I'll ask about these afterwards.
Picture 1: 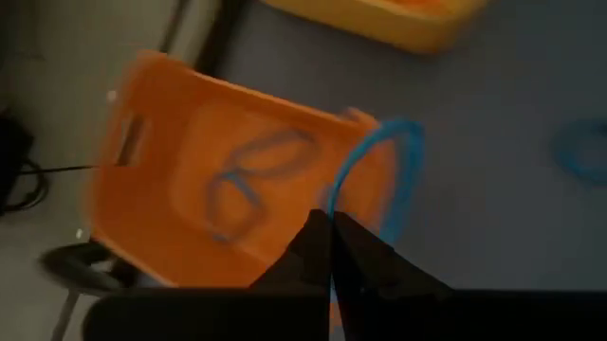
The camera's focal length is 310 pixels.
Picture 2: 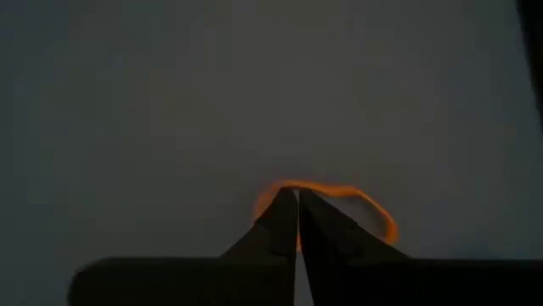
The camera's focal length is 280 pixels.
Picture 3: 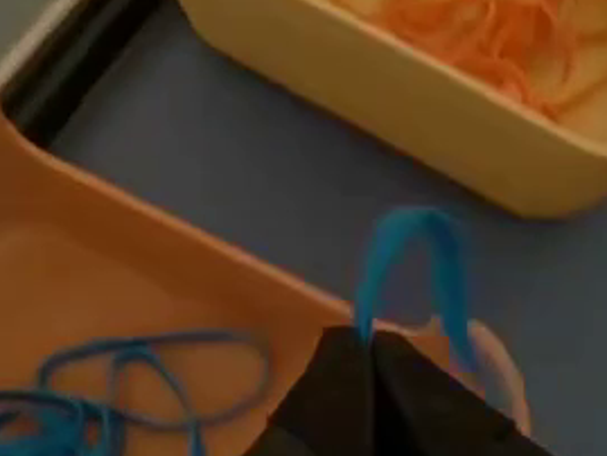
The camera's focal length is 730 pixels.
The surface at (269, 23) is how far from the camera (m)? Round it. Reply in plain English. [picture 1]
0.28 m.
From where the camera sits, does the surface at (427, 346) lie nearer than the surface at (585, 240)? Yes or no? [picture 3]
yes
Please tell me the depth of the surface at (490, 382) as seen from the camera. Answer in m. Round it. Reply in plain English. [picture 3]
0.17 m, roughly.
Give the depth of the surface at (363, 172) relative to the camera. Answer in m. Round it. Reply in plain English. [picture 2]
Close to 0.15 m.
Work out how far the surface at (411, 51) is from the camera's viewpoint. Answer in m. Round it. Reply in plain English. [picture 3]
The depth is 0.20 m.
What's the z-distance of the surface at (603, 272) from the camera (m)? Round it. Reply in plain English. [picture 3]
That's 0.26 m.
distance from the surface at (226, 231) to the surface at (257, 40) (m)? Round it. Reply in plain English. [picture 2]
It's about 0.10 m.
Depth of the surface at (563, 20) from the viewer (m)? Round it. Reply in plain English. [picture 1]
0.20 m from the camera.
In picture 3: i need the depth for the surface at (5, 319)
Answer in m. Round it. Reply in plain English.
0.25 m from the camera.
